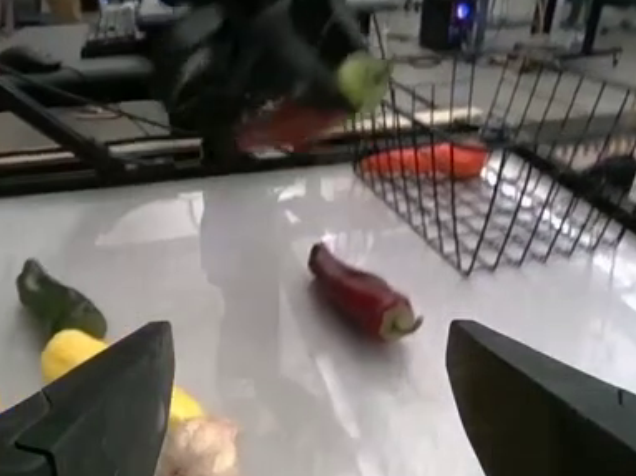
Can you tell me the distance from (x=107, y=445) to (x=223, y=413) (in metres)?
0.279

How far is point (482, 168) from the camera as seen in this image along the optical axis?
0.654 meters

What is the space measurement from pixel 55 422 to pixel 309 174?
60.7 centimetres

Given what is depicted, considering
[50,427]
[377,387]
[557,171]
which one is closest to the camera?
[50,427]

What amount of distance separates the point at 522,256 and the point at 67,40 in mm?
1035

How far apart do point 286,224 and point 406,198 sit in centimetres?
13.9

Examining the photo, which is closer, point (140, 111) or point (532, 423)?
point (532, 423)

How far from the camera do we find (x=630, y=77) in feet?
13.758

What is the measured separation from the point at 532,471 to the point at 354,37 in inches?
11.37

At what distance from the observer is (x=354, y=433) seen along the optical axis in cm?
32.4

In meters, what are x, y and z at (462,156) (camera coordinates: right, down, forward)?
(0.164, -0.093, 0.644)

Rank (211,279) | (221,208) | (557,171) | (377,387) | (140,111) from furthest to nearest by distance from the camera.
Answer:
(140,111) > (557,171) > (221,208) > (211,279) > (377,387)

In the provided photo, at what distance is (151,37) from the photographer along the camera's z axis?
924 mm

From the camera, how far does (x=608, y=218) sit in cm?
56.1

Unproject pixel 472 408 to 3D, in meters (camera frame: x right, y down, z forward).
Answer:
(0.027, 0.030, 0.097)

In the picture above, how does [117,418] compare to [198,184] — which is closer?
[117,418]

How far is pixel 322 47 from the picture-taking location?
318mm

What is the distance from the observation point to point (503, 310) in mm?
432

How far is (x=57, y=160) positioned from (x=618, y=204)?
643mm

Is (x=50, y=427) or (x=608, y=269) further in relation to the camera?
(x=608, y=269)

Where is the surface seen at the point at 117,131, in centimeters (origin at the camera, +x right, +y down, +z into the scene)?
(-30.5, -16.1, 79.1)

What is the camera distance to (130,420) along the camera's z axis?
0.254 feet

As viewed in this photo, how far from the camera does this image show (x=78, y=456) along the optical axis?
0.201 feet
